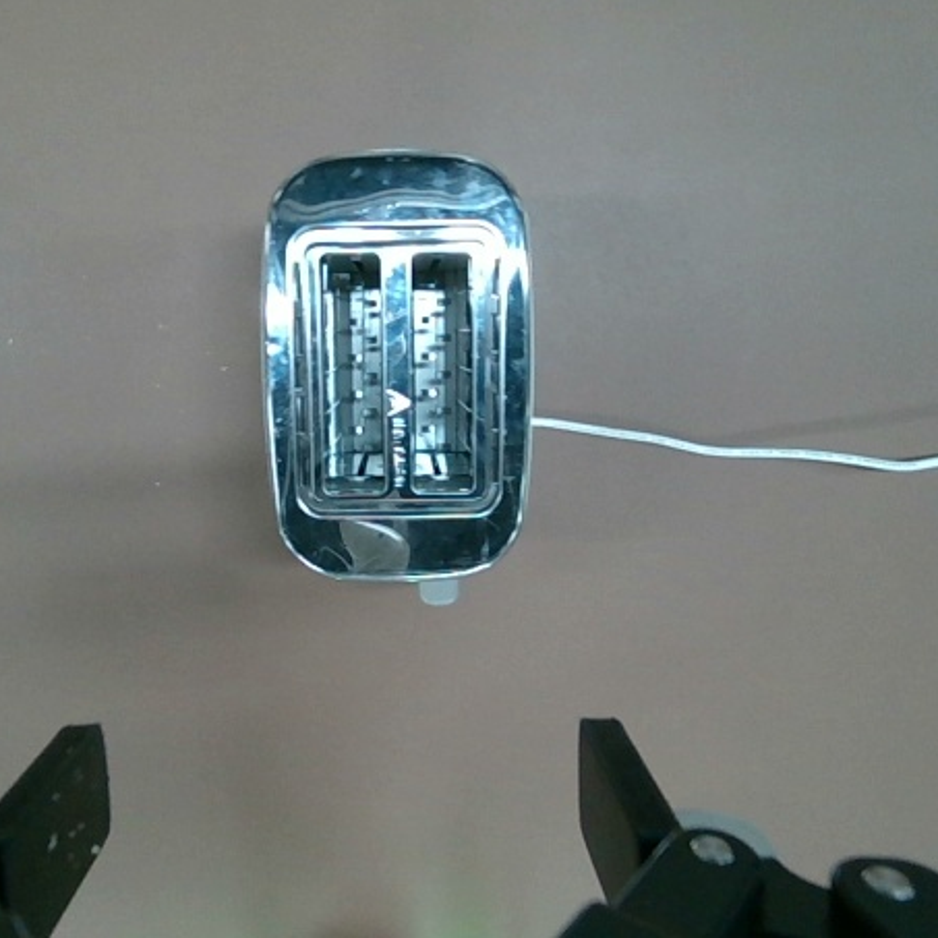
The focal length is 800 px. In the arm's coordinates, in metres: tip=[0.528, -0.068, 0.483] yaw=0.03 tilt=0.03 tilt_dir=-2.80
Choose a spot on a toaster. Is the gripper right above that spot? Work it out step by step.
Toaster: pixel (396, 371)
Spot straight below the gripper: (388, 479)
Error right in the image ≈ 0.005 m
Error up in the image ≈ 0.064 m
Image right, in the arm's axes = (cos(yaw), sin(yaw)) = (cos(0.03), sin(0.03)) = (1.000, 0.030)
Image up, in the arm's axes = (-sin(yaw), cos(yaw)) = (-0.030, 1.000)
Move = error right · image right + error up · image up = 0.005 · (1.000, 0.030) + 0.064 · (-0.030, 1.000) = (0.003, 0.064) m
Target = tip + move = (0.528, -0.068) + (0.003, 0.064) = (0.531, -0.004) m
Distance to move = √(0.003² + 0.064²) = 0.064 m
Lined up (within 0.02 m)? 0.064 ≥ 0.02, so no
